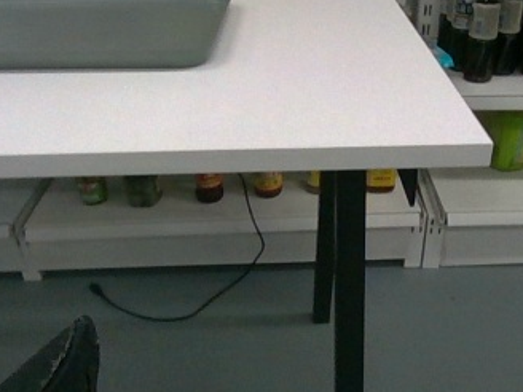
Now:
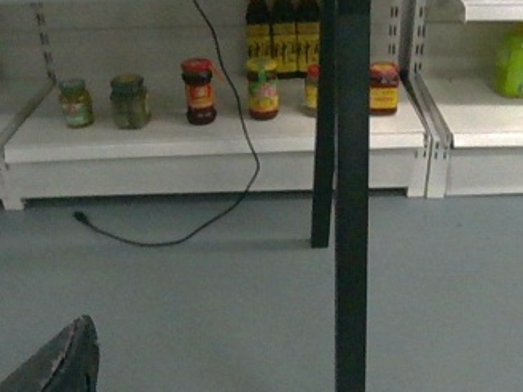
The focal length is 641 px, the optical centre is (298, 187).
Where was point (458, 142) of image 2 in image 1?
[452, 221]
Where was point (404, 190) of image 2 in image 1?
[401, 261]
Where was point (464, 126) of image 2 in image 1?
[458, 205]
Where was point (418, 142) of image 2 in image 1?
[414, 221]
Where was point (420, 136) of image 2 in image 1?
[416, 215]
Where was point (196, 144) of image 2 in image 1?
[205, 223]
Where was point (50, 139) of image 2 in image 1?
[67, 216]
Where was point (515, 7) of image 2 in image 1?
[505, 98]
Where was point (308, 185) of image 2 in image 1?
[311, 258]
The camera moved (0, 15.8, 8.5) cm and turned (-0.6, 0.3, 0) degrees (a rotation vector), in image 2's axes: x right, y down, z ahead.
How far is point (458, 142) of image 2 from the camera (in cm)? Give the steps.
Match in image 1: (452, 221)
Lens distortion: small
Corrected for the turn = (452, 221) rotated by (0.6, -0.3, 0) degrees = (448, 214)
Parallax in y = 214 − 142 = 72 px
Pixels from centre = 214 − 187 = 27 px
Depth = (focal length × move down − pixels from centre × move ahead) / parallax = (641 × 15.8 − 27 × 8.5) / 72 = (10127.8 − 229.5) / 72 = 9898.3 / 72 = 137.5 cm
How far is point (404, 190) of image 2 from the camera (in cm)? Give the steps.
Match in image 1: (401, 261)
Lens distortion: small
Corrected for the turn = (401, 261) rotated by (0.6, -0.3, 0) degrees = (397, 254)
Parallax in y = 254 − 190 = 64 px
Pixels from centre = 254 − 187 = 67 px
Depth = (focal length × move down − pixels from centre × move ahead) / parallax = (641 × 15.8 − 67 × 8.5) / 64 = (10127.8 − 569.5) / 64 = 9558.3 / 64 = 149.3 cm
